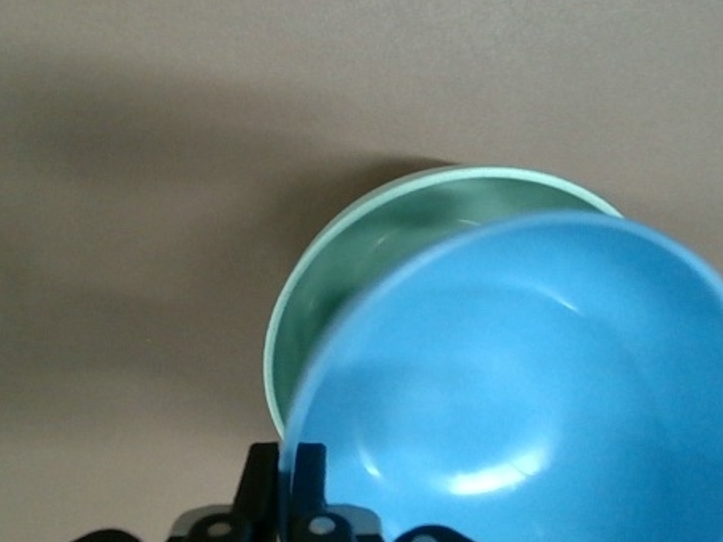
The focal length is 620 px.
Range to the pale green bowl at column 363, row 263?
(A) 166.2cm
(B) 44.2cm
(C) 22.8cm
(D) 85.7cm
(C)
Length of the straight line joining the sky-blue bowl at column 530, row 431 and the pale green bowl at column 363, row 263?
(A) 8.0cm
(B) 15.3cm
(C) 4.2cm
(A)
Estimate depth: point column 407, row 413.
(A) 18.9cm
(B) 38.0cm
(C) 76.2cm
(A)
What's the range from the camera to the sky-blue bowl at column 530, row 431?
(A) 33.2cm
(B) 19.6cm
(B)
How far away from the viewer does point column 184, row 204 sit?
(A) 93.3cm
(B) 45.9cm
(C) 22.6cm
(C)
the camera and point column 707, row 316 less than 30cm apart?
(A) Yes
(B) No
(A)
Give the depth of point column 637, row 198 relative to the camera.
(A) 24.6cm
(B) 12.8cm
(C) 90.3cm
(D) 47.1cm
(A)
